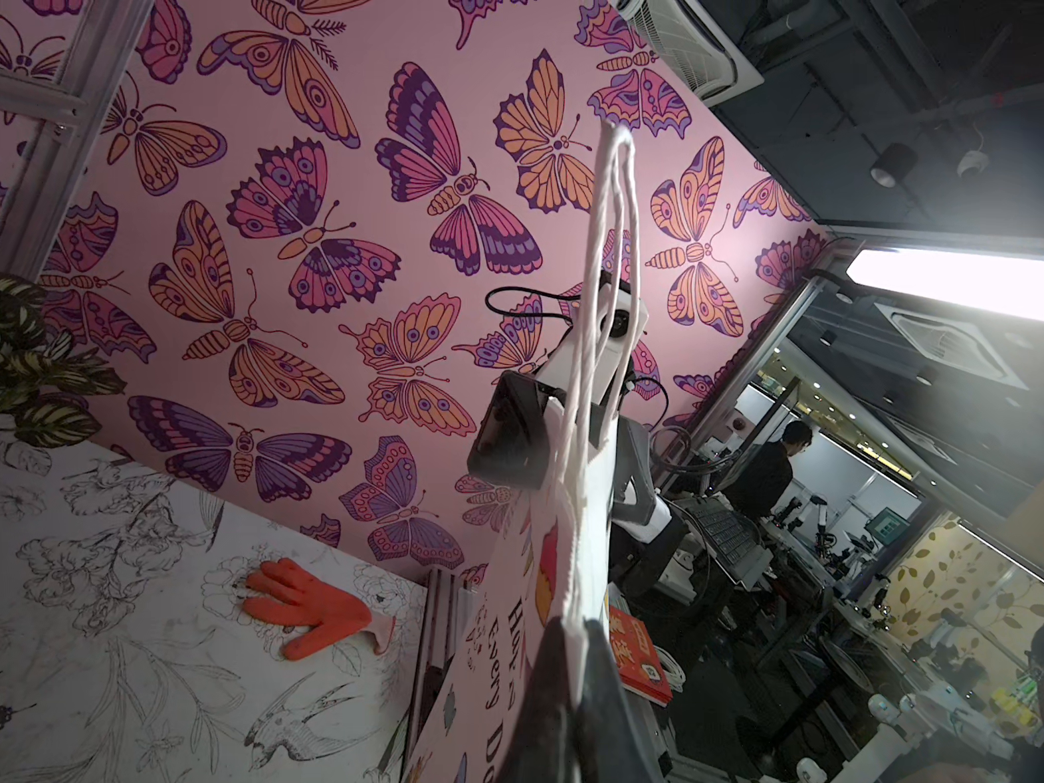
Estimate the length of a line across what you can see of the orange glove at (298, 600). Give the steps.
Physical size: about 15.0 cm
Edges: (264, 562), (336, 642)
Size in pixels = sqrt((336 - 264)^2 + (642 - 562)^2) = 108 px
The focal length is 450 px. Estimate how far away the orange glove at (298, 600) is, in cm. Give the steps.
Distance = focal length * physical size / size in pixels = 450 * 15.0 / 108 = 62.5 cm
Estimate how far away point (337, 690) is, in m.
0.60
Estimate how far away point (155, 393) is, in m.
0.69
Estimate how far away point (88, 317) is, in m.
0.64
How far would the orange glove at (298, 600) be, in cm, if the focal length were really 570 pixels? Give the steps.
Distance = focal length * physical size / size in pixels = 570 * 15.0 / 108 = 79.2 cm
